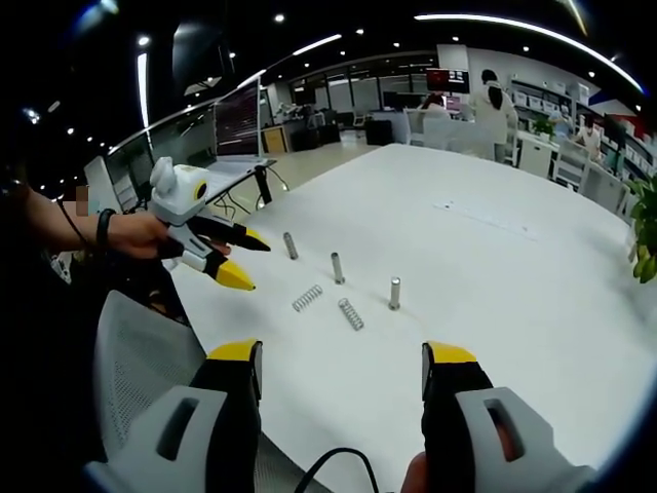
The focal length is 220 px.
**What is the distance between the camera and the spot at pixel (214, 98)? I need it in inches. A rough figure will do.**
159 inches

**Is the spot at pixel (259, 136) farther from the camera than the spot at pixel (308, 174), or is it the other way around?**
the spot at pixel (308, 174)

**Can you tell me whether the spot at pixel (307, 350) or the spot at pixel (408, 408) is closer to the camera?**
the spot at pixel (408, 408)

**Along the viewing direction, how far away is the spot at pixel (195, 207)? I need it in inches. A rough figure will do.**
9 inches

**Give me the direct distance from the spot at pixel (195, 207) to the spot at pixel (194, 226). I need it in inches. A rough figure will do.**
1 inch

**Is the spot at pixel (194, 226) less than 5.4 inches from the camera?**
no

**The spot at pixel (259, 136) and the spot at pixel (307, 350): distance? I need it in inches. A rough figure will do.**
20 inches

